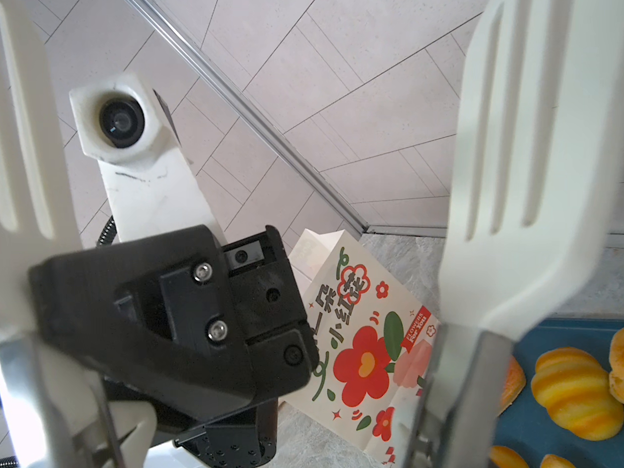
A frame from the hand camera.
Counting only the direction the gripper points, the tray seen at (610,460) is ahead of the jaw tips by 13.9 centimetres.
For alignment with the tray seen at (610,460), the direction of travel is right.
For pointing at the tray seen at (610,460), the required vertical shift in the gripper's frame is down.
